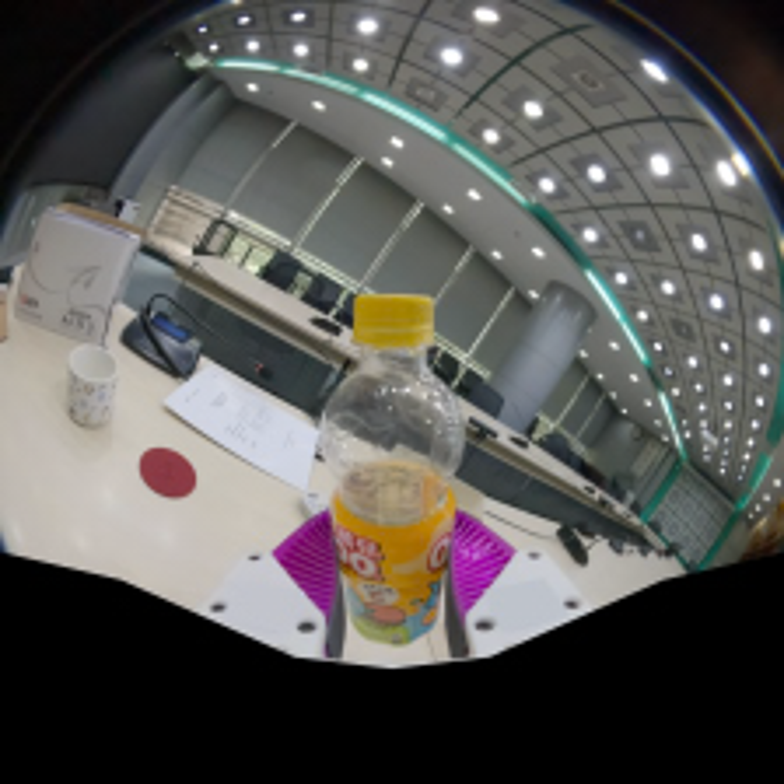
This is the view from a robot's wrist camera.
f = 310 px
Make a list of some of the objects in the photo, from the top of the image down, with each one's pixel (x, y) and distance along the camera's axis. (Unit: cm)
1. black chair: [218, 236]; 386.6 cm
2. black chair: [281, 271]; 415.1 cm
3. black chair: [323, 292]; 455.9 cm
4. black chair: [344, 313]; 490.4 cm
5. black conference microphone: [180, 351]; 52.5 cm
6. black chair: [446, 369]; 616.6 cm
7. black chair: [470, 379]; 658.6 cm
8. black chair: [484, 397]; 351.6 cm
9. white paper sheet: [239, 418]; 52.9 cm
10. black chair: [558, 446]; 362.9 cm
11. red round coaster: [166, 470]; 31.8 cm

